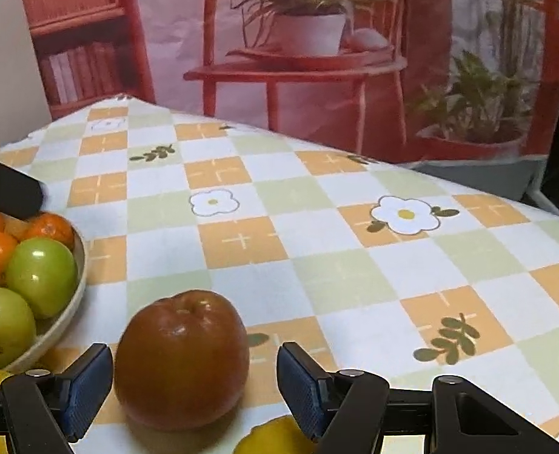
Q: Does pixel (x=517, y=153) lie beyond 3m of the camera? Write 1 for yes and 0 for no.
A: 0
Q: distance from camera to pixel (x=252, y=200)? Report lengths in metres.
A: 0.369m
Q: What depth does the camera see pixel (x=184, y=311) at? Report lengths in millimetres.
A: 190mm
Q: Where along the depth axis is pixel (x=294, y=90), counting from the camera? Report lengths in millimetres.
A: 885mm
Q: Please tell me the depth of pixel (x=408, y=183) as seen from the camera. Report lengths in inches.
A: 15.6in
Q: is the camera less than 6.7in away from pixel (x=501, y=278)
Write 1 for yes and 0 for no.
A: 0
